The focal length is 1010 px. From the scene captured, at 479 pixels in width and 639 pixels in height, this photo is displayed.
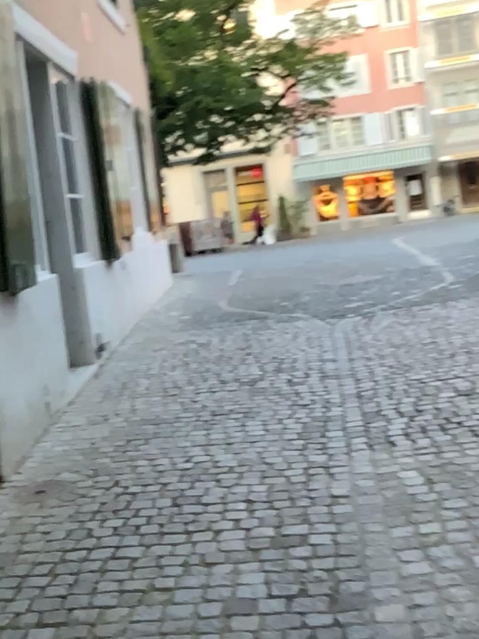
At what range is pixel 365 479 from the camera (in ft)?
13.6

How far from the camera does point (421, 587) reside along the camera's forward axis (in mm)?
3148

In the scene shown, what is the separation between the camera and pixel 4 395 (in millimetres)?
4874

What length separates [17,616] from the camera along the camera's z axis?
324 centimetres

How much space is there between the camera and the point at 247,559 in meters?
3.49

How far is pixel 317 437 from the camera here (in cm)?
479
